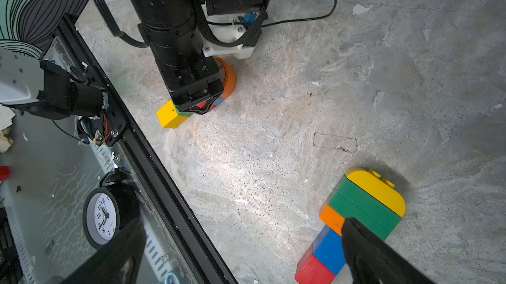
Gripper needs to go left or right to reach the orange round-topped brick seen at (228, 78)? Return JSON.
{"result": "left"}
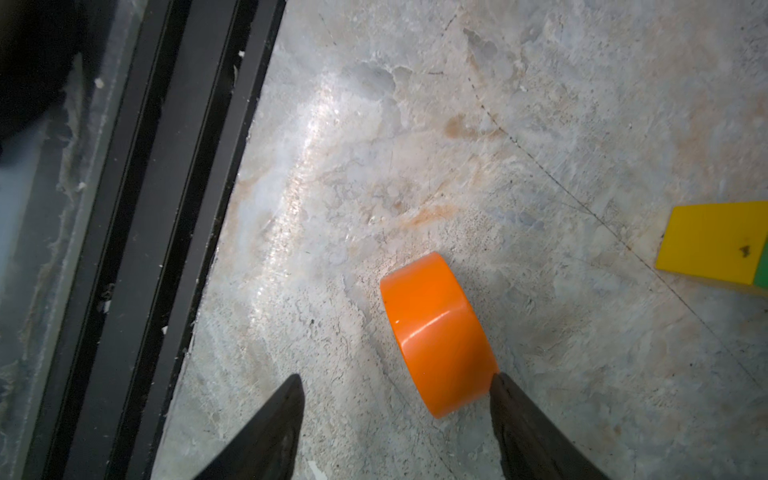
Gripper needs to go left or right to reach the orange round-topped lego brick seen at (437, 333)? Return JSON.
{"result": "right"}
